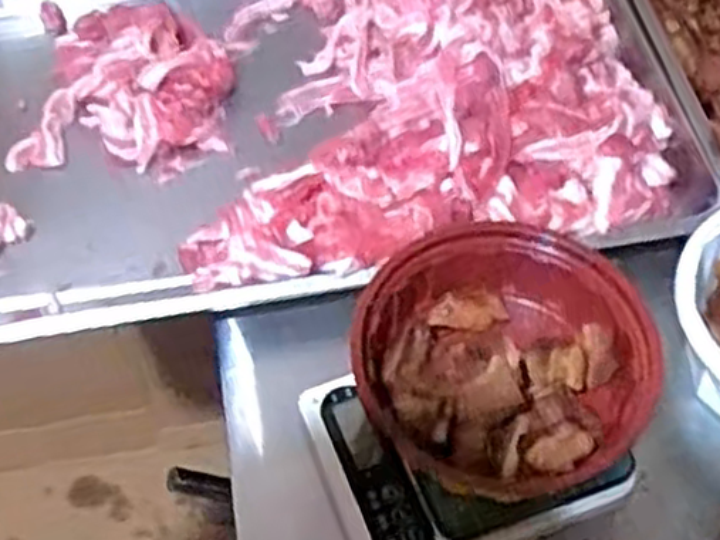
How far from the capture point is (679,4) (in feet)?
2.605

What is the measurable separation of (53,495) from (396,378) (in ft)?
3.387

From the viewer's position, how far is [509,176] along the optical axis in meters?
0.664

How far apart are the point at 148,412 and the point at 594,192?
3.123ft

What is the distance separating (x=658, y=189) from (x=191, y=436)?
944 millimetres

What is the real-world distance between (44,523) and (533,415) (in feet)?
3.582

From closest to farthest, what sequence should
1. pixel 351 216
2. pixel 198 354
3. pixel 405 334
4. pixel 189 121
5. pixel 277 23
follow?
1. pixel 405 334
2. pixel 351 216
3. pixel 189 121
4. pixel 277 23
5. pixel 198 354

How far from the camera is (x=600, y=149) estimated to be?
2.262 ft

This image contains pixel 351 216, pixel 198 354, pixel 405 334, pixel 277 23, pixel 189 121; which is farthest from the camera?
pixel 198 354

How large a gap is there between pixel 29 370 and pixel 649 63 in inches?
39.94

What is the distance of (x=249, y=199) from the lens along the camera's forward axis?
691mm

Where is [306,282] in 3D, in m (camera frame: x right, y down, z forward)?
(-0.036, 0.008, 0.658)

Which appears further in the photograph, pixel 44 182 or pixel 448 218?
pixel 44 182

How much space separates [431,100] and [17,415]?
1006 mm

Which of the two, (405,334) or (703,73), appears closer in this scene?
(405,334)

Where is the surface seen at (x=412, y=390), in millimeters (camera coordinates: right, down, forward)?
(31, 71, 585)

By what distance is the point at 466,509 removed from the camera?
1.875ft

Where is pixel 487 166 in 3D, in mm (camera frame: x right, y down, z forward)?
(85, -68, 662)

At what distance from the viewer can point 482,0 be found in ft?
2.357

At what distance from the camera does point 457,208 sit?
66.2 centimetres

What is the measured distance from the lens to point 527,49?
71.4 cm

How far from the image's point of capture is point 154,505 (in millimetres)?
1456

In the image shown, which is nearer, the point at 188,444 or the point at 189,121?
the point at 189,121
